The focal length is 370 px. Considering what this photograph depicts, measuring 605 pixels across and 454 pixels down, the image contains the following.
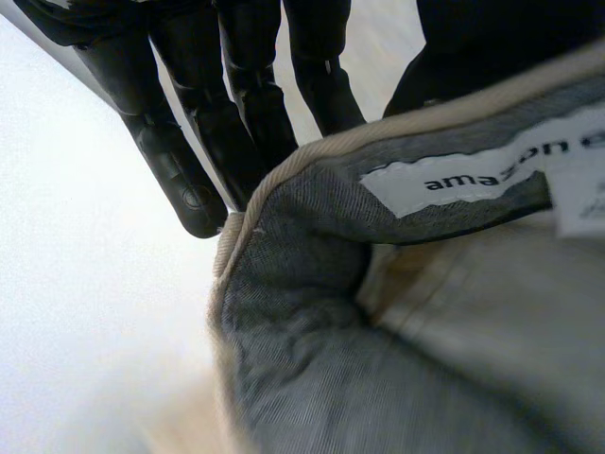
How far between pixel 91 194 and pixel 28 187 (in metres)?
0.070

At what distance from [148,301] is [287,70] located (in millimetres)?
354

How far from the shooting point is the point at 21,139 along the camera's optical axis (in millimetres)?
458

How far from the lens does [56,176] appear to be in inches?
18.23

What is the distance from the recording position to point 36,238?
1.470 feet

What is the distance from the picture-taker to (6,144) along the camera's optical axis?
45.2 cm

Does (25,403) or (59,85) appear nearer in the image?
(25,403)

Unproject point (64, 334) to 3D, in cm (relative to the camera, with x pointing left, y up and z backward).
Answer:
(28.3, -12.3, -43.6)

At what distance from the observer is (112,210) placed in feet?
1.560

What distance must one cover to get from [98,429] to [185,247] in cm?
23.9

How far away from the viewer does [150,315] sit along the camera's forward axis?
476 mm

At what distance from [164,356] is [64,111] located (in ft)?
1.125

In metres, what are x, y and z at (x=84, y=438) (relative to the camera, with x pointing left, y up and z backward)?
(0.254, -0.242, -0.428)

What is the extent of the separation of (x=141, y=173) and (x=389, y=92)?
0.347 metres

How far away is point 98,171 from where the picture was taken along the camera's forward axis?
47.7cm

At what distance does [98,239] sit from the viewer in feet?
1.531

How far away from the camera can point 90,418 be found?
0.431 m

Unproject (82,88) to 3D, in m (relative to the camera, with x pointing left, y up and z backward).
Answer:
(0.292, 0.188, -0.487)

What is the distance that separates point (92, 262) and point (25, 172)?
0.137 meters
